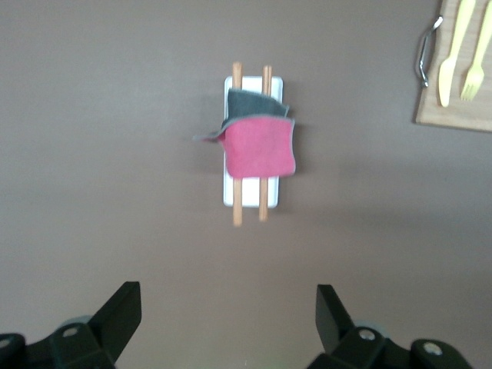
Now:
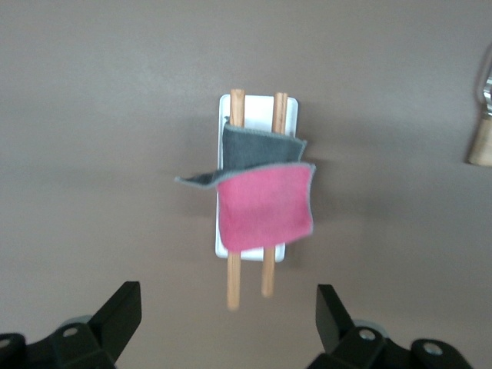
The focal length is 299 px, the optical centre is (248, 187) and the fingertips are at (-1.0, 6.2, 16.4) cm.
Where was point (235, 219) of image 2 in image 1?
[237, 153]
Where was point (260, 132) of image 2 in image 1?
[253, 93]
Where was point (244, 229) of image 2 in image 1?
[244, 161]
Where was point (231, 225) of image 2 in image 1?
[235, 158]
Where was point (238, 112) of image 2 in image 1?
[237, 78]
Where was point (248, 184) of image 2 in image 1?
[246, 127]
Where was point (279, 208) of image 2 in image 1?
[269, 148]
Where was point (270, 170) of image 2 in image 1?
[261, 119]
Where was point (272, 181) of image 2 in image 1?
[263, 128]
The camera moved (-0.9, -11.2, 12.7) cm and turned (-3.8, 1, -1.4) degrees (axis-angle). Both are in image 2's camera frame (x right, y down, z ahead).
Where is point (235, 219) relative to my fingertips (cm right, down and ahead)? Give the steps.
In image 1: (237, 153)
Lens distortion: small
Without the rotation = (237, 153) rotated by (3.8, -1, 1.4) degrees = (233, 132)
Shift in y = 132 - 219 = -87 px
Pixels from centre = 132 - 187 = -55 px
Depth = (focal length * move down - pixels from centre * move ahead) / shift = (299 * (-11.2) - (-55) * 12.7) / (-87) = (-3348.8 - (-698.5)) / (-87) = -2650.3 / (-87) = 30.5 cm
Right of the camera = (x - centre x) * depth / focal length = (235 - 248) * 30.5 / 299 = -1.3 cm
Down from the camera = (y - centre y) * depth / focal length = (219 - 187) * 30.5 / 299 = 3.3 cm
From the fingertips = (right, down, depth) - fingertips = (-1.3, 3.3, 30.5) - (-1.0, 6.2, 16.4) = (-0.3, -2.9, 14.1) cm
Would closing now pinch that exact spot? no
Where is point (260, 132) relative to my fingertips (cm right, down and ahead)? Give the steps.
In image 1: (253, 93)
Lens distortion: small
Without the rotation = (253, 93) rotated by (3.8, -1, 1.4) degrees = (250, 71)
Shift in y = 71 - 132 = -61 px
Pixels from centre = 71 - 187 = -116 px
Depth = (focal length * move down - pixels from centre * move ahead) / shift = (299 * (-11.2) - (-116) * 12.7) / (-61) = (-3348.8 - (-1473.2)) / (-61) = -1875.6 / (-61) = 30.7 cm
Right of the camera = (x - centre x) * depth / focal length = (260 - 248) * 30.7 / 299 = 1.2 cm
Down from the camera = (y - centre y) * depth / focal length = (132 - 187) * 30.7 / 299 = -5.6 cm
From the fingertips = (right, down, depth) - fingertips = (1.2, -5.6, 30.7) - (-1.0, 6.2, 16.4) = (2.2, -11.8, 14.3) cm
Would closing now pinch that exact spot? no
